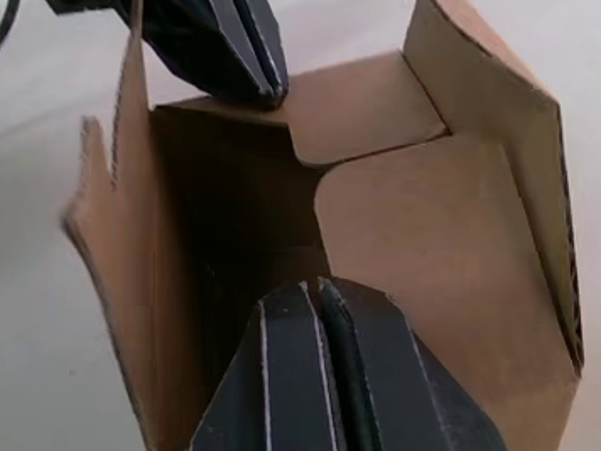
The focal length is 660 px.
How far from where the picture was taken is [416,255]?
11.0cm

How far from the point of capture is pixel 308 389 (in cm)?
6.4

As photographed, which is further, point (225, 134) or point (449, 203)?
point (225, 134)

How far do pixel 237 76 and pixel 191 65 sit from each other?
1.6 centimetres

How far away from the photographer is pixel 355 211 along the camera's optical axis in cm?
11.7

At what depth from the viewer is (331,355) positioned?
7.5cm

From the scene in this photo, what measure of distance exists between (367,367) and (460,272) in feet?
0.146

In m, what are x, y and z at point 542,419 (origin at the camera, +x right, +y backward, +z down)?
(0.036, -0.098, 0.029)

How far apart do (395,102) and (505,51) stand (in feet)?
0.128

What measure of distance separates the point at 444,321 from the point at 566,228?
0.023m

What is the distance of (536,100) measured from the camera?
0.101m

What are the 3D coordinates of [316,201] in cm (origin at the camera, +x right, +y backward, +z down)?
(0.2, -12.2, -0.4)

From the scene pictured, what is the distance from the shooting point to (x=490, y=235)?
111mm

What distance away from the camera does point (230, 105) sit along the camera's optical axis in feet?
0.508

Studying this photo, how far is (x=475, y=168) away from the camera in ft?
0.388

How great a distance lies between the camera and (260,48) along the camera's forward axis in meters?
0.149

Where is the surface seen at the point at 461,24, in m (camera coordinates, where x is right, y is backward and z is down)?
(0.027, -0.117, -0.034)

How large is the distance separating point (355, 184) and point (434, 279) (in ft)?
0.080
